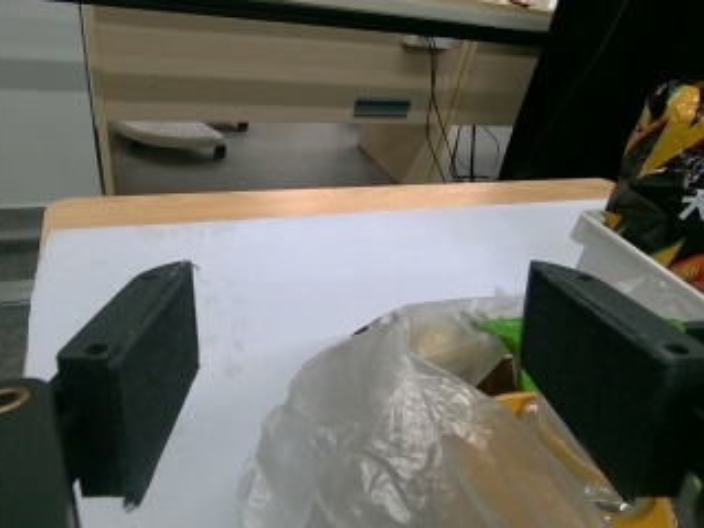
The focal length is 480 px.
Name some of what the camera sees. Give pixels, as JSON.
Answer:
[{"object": "bag", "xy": [394, 452]}]

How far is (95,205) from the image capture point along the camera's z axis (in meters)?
0.44

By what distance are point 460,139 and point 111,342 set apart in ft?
6.32

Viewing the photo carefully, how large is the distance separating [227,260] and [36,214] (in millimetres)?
1210

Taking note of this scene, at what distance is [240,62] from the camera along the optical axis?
1329 mm

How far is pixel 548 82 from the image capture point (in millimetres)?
1539

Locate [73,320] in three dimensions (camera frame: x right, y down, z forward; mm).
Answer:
(-186, 38, 303)

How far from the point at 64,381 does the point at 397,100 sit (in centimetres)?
167.5

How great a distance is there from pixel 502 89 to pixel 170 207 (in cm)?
159.9

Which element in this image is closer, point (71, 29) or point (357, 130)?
point (71, 29)

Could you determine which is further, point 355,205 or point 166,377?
point 355,205

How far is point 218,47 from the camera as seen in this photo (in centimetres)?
127.8

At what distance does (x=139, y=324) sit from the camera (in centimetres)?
7.2

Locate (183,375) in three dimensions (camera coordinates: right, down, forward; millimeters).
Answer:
(-33, 22, 90)

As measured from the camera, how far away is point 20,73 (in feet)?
3.52

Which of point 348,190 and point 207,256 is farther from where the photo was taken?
point 348,190

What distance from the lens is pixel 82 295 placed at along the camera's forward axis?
0.32 m

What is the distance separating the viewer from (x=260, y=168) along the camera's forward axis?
6.195ft
